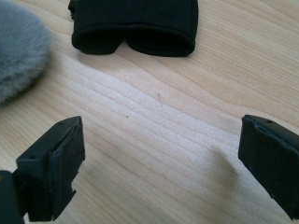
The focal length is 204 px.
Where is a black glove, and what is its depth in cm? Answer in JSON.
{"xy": [137, 25], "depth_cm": 12.4}
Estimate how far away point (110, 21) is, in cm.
12.6
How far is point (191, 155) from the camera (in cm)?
11.1
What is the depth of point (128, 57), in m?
0.143
